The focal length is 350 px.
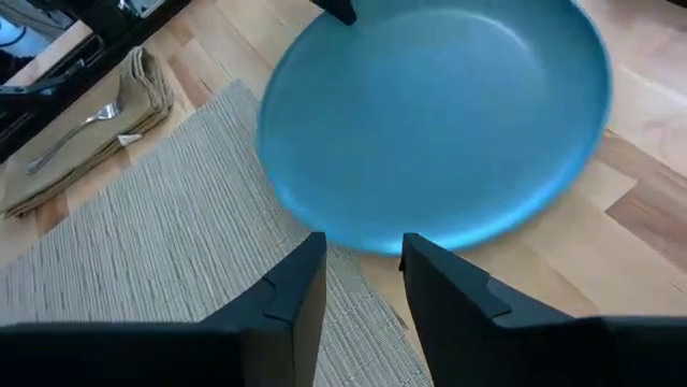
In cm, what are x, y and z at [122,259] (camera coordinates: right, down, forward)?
(-20.9, 6.2, 33.1)

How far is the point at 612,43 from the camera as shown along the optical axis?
254 millimetres

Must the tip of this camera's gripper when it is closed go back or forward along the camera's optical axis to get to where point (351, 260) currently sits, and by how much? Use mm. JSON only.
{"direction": "forward", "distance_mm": 146}

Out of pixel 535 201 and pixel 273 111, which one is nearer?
pixel 535 201

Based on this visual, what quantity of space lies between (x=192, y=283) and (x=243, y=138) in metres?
0.141

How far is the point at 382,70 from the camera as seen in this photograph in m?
0.305

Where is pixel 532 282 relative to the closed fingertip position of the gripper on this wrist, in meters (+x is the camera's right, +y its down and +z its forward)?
(0.106, 0.035, 0.102)

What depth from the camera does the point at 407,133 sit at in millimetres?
275

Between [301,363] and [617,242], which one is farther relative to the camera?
[617,242]

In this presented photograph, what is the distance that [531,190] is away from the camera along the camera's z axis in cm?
22.7

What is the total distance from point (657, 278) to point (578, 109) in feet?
0.377

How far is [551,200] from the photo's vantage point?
0.220 m

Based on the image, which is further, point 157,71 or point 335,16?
point 157,71

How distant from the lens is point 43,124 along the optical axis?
0.471 m

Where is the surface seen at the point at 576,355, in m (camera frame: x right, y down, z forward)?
(0.027, 0.018, 0.040)

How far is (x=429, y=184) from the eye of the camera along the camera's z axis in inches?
9.96

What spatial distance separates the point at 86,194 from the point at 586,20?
1.638ft

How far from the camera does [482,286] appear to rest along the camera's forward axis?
0.070 meters

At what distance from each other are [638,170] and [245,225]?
0.283 meters

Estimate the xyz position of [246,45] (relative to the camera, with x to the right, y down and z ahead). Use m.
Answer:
(-0.110, -0.171, 0.399)

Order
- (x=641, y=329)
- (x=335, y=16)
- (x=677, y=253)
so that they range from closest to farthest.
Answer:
(x=641, y=329), (x=677, y=253), (x=335, y=16)

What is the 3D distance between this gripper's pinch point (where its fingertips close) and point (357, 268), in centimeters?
14.6

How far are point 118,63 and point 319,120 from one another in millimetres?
360

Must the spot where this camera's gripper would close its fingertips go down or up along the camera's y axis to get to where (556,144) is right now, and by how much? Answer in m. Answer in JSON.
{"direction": "up", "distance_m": 0.052}

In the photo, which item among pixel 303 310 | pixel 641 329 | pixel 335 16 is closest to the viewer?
pixel 641 329

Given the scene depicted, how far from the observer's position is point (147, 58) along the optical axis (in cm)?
44.5

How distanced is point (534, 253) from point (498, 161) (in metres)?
0.065
